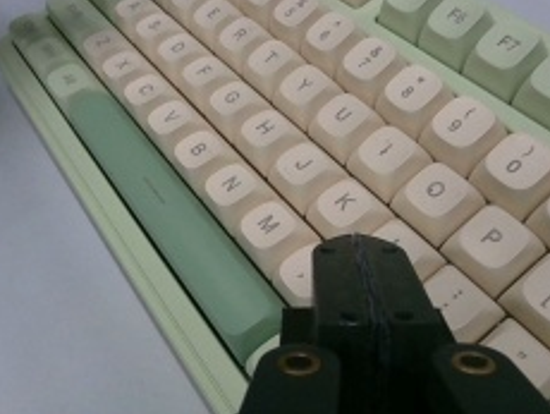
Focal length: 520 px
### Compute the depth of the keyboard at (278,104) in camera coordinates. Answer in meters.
Estimated at 0.166 m.

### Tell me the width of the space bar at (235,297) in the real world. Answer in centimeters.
About 1.7 cm across.

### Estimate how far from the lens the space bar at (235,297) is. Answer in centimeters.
Around 13.2 cm.

